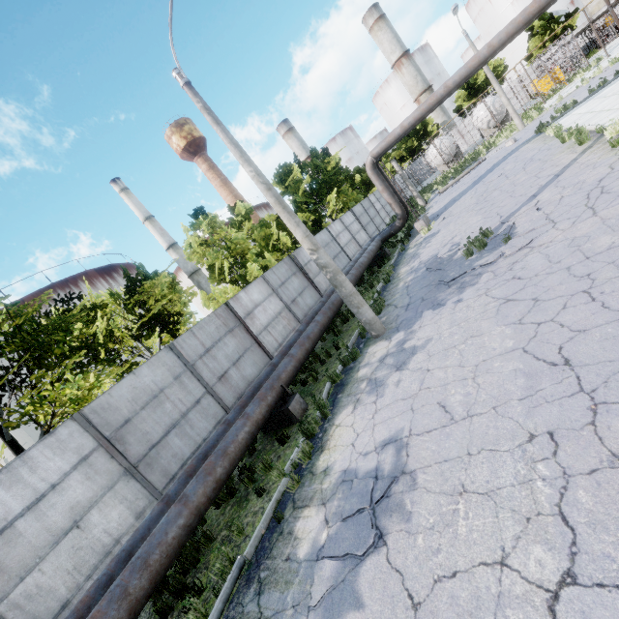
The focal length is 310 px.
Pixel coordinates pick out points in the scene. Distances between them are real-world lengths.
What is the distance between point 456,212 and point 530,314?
12603mm

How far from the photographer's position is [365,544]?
3846 millimetres

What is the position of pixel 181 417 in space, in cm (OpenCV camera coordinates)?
(-368, 310, 888)

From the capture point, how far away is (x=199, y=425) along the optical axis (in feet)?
30.1

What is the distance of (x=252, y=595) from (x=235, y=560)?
887 mm

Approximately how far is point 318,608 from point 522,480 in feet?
9.01

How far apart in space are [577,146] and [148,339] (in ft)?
68.2

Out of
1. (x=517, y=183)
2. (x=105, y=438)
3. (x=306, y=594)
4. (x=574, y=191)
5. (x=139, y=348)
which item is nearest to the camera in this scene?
(x=306, y=594)

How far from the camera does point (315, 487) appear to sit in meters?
5.43

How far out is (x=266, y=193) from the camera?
847 centimetres

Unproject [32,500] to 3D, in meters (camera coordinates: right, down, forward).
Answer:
(-5.58, 3.85, 6.23)

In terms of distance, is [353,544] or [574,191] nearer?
[353,544]

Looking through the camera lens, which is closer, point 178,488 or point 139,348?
point 178,488

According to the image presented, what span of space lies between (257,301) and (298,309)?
244 centimetres

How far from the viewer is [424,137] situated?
51.7m

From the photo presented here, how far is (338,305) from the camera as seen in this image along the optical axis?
11844 mm

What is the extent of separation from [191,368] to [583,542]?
928 centimetres

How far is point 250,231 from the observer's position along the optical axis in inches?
1064

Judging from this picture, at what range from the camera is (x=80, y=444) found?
23.4ft

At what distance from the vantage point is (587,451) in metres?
3.09

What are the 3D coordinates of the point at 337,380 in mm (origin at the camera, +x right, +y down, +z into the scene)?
(756, 1951, 8492)

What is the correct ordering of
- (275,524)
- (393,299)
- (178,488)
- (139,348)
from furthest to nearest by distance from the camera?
(139,348), (393,299), (178,488), (275,524)

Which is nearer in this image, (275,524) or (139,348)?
(275,524)
